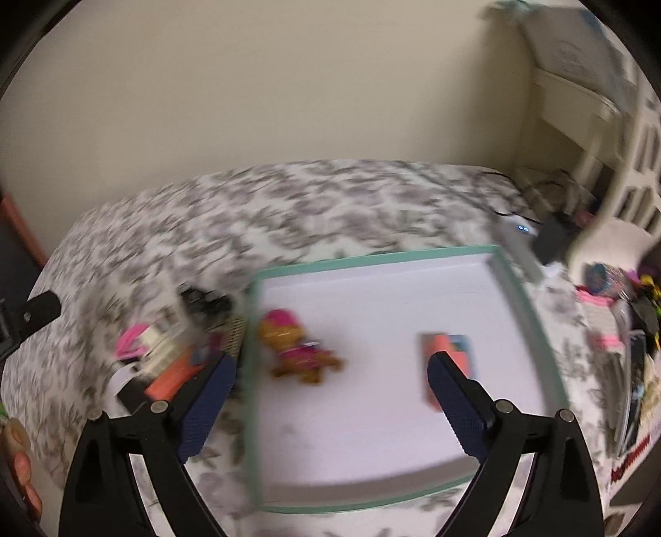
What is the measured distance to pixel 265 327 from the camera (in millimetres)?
211

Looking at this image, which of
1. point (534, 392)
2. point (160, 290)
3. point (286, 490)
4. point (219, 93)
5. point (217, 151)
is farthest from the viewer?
point (217, 151)

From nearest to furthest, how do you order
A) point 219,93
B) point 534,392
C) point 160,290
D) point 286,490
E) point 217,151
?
point 286,490 → point 534,392 → point 160,290 → point 219,93 → point 217,151

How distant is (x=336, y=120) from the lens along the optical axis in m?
0.427

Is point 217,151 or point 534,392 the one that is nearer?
point 534,392

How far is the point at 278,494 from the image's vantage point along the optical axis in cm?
15.6

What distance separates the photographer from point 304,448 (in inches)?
7.15

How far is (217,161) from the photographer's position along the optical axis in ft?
1.570

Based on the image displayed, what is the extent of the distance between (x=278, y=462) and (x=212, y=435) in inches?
2.71

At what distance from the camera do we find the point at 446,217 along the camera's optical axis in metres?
0.342

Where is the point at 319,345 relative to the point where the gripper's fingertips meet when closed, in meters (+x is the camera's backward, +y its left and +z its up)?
(-0.110, 0.010, -0.022)

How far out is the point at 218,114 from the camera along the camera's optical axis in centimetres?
40.7

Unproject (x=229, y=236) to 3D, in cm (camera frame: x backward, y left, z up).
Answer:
(-34.4, 14.5, 6.9)

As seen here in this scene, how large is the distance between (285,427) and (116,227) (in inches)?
22.65

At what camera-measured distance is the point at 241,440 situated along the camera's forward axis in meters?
0.188

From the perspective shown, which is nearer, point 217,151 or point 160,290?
point 160,290

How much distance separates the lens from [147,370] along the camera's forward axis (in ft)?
0.659

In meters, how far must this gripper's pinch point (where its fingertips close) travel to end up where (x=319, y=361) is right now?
0.084

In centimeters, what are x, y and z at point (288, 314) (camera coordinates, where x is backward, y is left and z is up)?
(-22.3, 3.7, -2.7)

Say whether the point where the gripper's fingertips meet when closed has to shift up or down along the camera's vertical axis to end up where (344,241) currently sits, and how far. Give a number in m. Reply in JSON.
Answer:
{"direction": "up", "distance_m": 0.090}

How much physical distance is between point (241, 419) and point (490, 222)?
42.2cm

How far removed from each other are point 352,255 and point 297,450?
221 millimetres

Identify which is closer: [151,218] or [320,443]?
[320,443]

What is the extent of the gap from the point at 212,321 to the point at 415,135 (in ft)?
1.645

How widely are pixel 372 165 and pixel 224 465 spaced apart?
510 millimetres

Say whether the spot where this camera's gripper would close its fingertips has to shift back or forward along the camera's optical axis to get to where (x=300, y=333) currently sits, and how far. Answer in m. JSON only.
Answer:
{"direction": "forward", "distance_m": 0.095}

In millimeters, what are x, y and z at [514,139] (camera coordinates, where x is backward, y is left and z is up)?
(-403, -436, 339)
